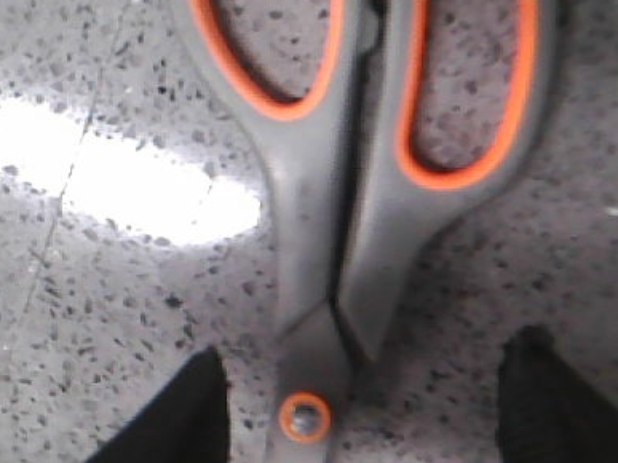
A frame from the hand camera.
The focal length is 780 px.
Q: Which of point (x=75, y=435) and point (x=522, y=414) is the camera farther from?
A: point (x=75, y=435)
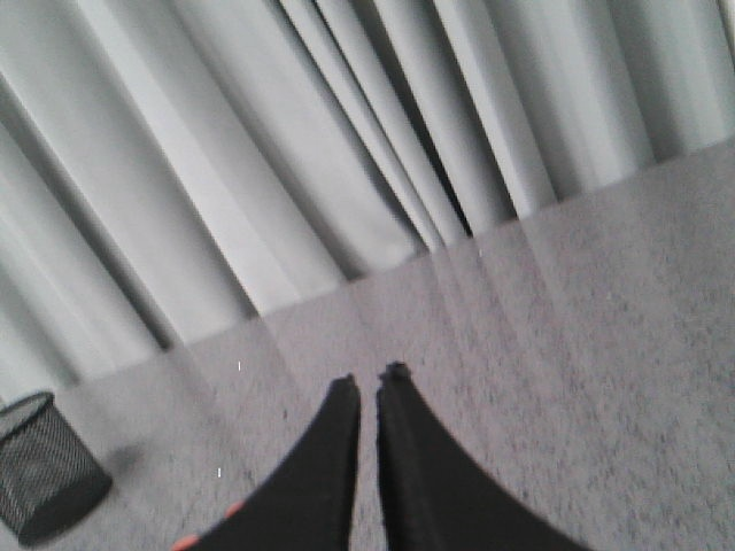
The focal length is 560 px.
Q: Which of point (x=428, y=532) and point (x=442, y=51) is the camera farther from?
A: point (x=442, y=51)
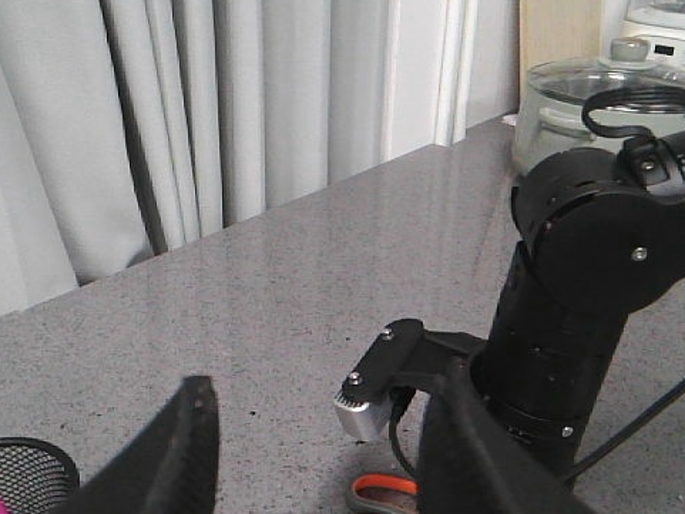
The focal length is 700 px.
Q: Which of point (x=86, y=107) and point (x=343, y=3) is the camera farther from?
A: point (x=343, y=3)
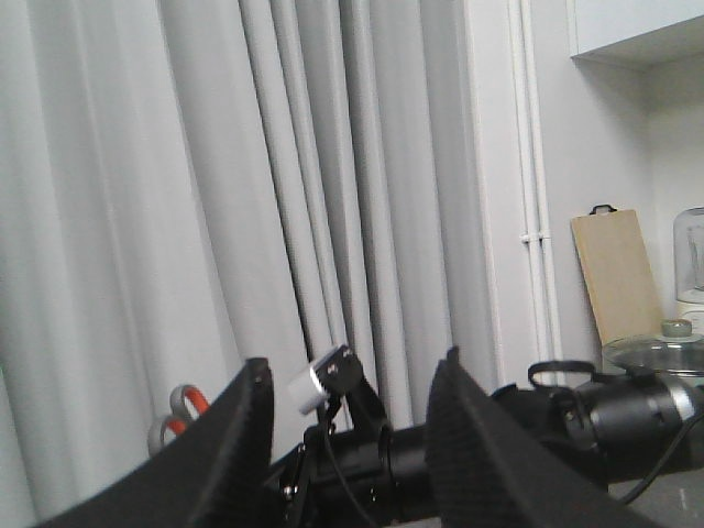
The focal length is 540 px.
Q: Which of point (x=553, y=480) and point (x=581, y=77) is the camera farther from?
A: point (x=581, y=77)
